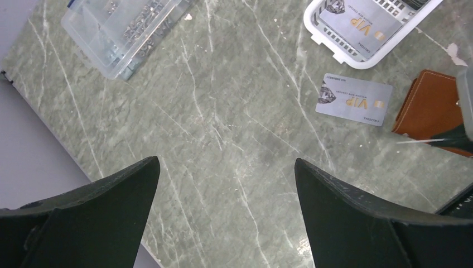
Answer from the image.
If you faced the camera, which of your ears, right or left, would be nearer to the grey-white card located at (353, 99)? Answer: left
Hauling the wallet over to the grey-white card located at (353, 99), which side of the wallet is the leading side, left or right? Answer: left
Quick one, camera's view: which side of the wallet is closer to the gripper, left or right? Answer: left
